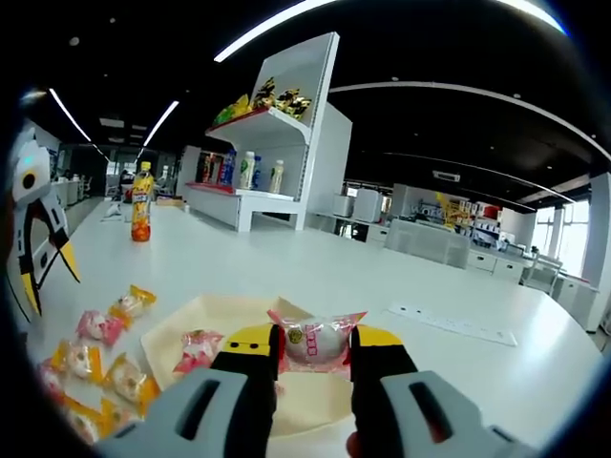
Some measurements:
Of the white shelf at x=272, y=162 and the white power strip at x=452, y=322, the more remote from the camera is the white shelf.
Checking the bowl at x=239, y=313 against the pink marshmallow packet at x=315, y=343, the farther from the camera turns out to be the bowl.
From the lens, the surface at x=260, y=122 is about thirty-three inches away.
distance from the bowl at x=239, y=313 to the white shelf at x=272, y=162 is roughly thirty-seven inches
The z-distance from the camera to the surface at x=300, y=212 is forty inches.
